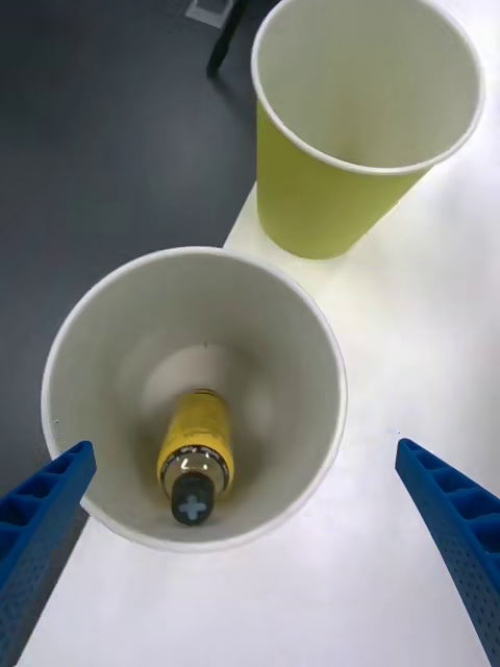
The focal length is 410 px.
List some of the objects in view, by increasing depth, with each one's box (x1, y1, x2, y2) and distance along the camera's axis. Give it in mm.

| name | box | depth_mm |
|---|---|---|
| paper cup | [42, 248, 347, 551] | 415 |
| paper cup | [252, 0, 483, 258] | 481 |

